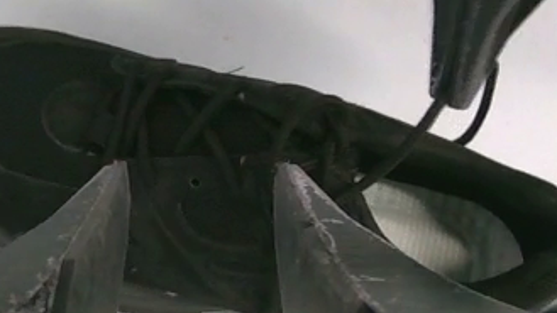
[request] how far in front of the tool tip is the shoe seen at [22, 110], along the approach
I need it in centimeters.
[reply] 8.0 centimeters forward.
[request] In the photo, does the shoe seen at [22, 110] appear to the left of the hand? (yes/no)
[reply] yes
